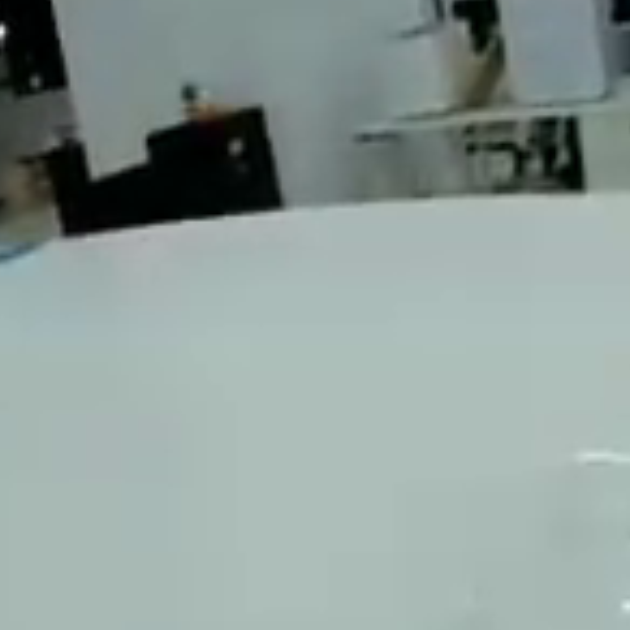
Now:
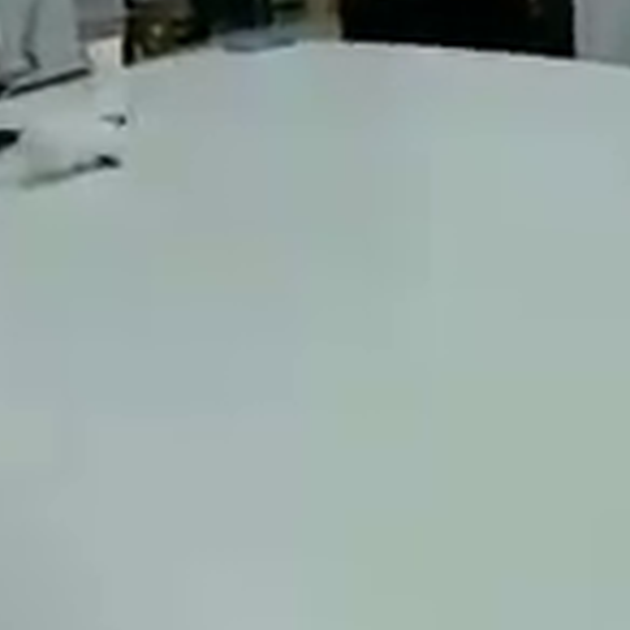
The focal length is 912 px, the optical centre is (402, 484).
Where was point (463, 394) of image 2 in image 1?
[313, 462]
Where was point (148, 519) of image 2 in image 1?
[142, 580]
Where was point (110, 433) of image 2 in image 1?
[80, 545]
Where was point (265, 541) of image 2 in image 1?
[227, 569]
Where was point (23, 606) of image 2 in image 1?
out of view
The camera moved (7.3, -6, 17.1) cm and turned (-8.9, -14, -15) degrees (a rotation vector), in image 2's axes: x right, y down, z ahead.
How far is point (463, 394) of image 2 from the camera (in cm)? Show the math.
In image 1: (313, 462)
Lens distortion: small
With the camera's turn undone = (313, 462) rotated by (8.9, 14, 15) degrees = (563, 325)
Parallax in x = 563 - 463 = 100 px
Pixels from centre = 563 - 402 = 161 px
Depth = (focal length × move right - pixels from centre × move ahead) / parallax = (912 × 7.3 - 161 × 17.1) / 100 = (6657.6 - 2753.1) / 100 = 3904.5 / 100 = 39.0 cm
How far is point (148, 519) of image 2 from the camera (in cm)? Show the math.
In image 1: (142, 580)
Lens distortion: too large to triangulate
Depth ≈ 32.8 cm
